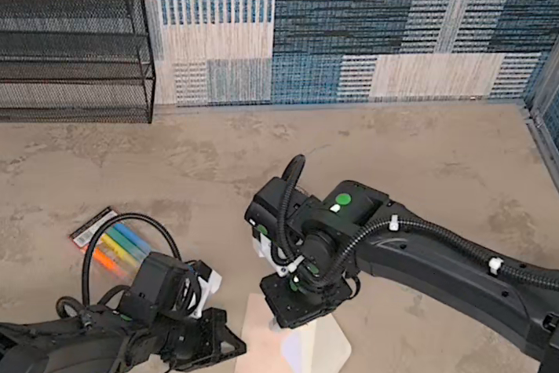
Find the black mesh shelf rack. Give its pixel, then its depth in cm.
(30, 33), 111.2 cm
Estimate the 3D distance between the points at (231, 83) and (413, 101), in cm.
38.9
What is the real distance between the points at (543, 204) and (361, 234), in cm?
68.3
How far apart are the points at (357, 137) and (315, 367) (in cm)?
48.5
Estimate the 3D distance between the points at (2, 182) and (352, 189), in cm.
75.7
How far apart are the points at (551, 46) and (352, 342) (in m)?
0.714
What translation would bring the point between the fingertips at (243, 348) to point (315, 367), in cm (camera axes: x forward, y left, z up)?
0.7, -10.7, -3.1
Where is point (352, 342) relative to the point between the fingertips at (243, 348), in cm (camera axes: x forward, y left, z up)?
0.1, -16.2, 0.8
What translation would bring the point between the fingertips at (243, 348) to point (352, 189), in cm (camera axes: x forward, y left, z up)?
-27.6, -10.5, 24.5
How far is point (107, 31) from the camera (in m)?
1.118
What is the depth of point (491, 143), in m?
1.186
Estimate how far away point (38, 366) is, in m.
0.485
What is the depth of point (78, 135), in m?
1.189
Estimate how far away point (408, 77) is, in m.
1.217
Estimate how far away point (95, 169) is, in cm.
113.7
